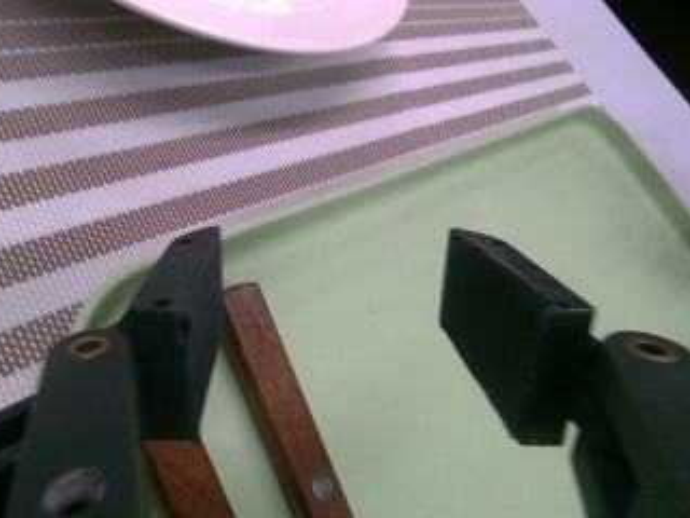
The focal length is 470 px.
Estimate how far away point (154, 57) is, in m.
0.185
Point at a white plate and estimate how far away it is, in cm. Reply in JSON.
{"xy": [274, 26], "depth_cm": 17.7}
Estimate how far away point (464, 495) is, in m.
0.159
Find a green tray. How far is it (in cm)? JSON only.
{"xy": [557, 188], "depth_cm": 27.2}
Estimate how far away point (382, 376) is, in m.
0.164
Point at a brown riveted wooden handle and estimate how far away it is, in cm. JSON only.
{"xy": [257, 350], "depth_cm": 13.6}
